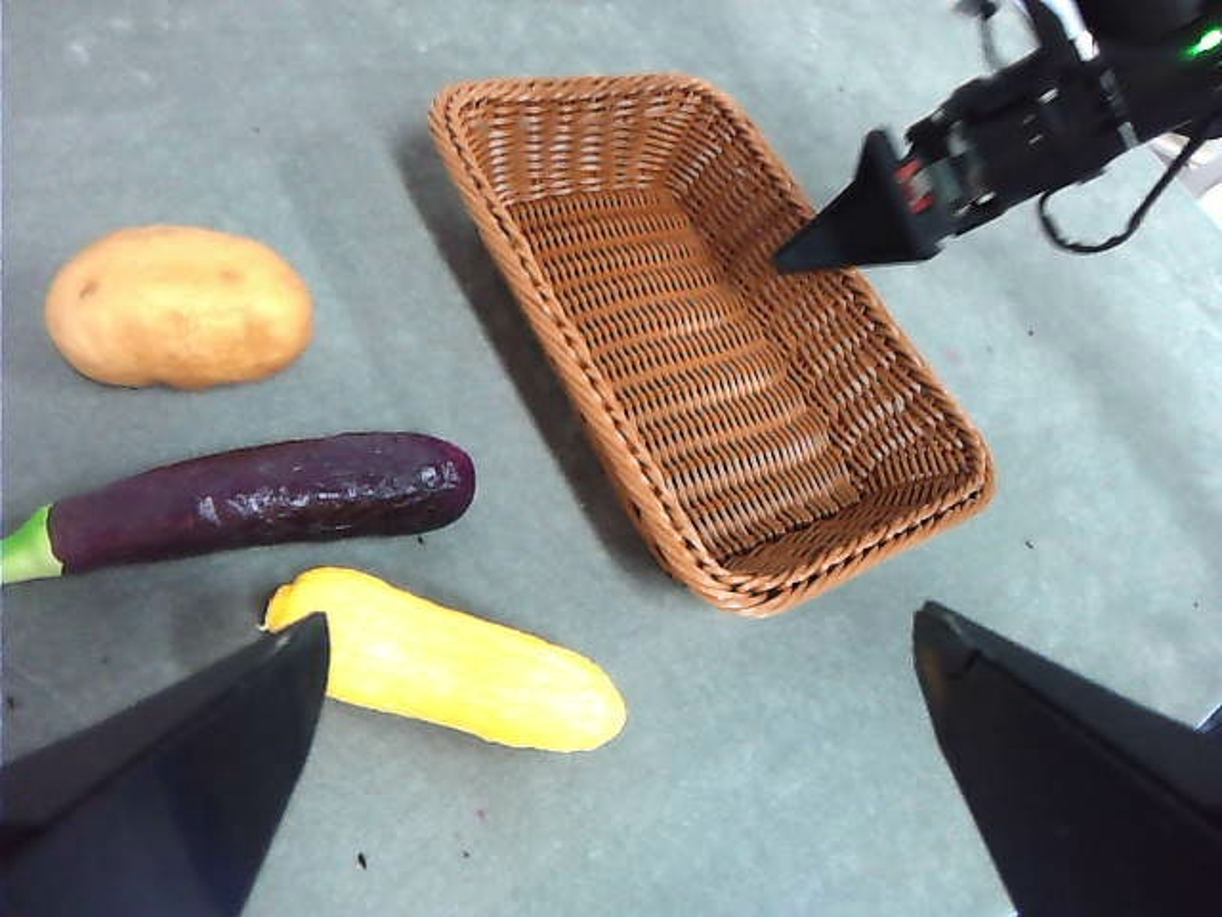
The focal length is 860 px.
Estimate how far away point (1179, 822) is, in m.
0.080
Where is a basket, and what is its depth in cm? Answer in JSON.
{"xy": [783, 447], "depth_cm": 46.1}
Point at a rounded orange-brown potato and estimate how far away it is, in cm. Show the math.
Pixel: (184, 306)
Edges: (179, 226), (179, 386)
Span in the image = 386 - 226 = 160 px
Actual span: about 6.2 cm
Depth = focal length * actual span / span in the image = 860 * 6.2 / 160 = 33.3 cm
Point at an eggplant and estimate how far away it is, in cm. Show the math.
Pixel: (350, 486)
Edges: (228, 452), (240, 546)
Span in the image = sqrt((240 - 228)^2 + (546 - 452)^2) = 95 px
Actual span: about 3.5 cm
Depth = focal length * actual span / span in the image = 860 * 3.5 / 95 = 31.7 cm
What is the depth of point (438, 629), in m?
0.309
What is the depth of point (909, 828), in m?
0.385
